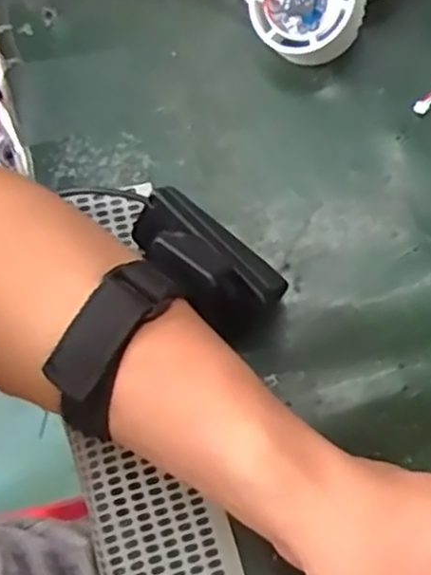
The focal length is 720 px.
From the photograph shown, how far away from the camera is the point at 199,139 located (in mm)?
367

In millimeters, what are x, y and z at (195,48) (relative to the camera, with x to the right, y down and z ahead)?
(-11, -128, 384)

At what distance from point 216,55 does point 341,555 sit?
261 millimetres

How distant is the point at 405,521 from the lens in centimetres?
23.5

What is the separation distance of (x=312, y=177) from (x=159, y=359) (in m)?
0.14

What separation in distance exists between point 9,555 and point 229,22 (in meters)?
0.37

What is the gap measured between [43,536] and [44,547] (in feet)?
0.07

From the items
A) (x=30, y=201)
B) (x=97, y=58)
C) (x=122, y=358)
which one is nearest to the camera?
(x=122, y=358)

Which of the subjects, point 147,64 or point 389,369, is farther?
point 147,64

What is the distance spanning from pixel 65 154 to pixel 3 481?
0.77 metres

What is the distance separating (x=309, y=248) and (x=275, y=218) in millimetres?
22

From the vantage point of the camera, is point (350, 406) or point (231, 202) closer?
point (350, 406)

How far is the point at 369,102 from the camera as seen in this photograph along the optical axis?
0.37 meters

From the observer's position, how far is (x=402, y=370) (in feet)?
1.05

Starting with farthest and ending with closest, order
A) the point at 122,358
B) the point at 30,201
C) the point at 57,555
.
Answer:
the point at 57,555 > the point at 30,201 > the point at 122,358

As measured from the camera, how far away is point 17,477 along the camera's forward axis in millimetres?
1027

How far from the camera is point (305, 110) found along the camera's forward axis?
14.64 inches

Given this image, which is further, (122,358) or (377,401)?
(377,401)

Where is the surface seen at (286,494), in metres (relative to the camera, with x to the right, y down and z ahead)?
(0.024, 0.070, 0.243)

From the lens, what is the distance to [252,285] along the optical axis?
0.30 m

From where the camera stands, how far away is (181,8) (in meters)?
0.39

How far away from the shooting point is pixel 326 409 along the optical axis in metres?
0.32

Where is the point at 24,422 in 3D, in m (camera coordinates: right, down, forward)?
(-0.267, 0.189, 1.030)
